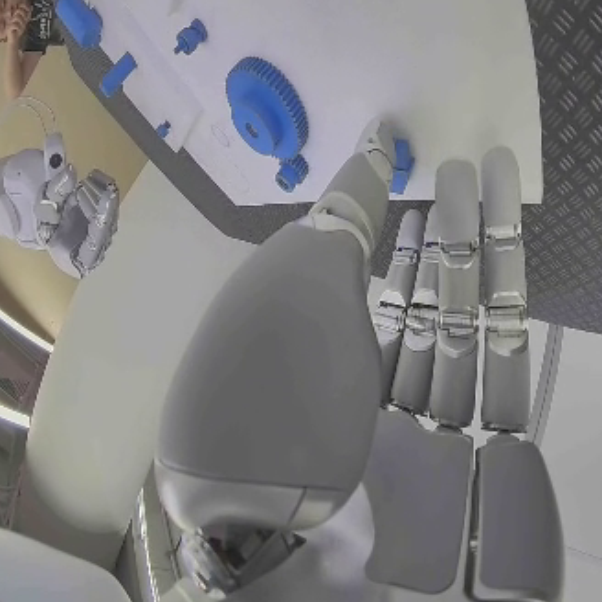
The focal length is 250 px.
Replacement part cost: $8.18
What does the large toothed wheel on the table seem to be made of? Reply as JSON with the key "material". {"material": "plastic"}
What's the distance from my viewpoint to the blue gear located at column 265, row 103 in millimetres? 122 mm
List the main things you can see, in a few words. Robot hands, blue gears, small blue parts, white table
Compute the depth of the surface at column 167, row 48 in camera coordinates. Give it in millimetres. 140 mm
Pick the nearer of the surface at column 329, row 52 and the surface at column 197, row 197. the surface at column 329, row 52
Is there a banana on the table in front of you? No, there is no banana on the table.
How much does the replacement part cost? The replacement part costs $8.18.
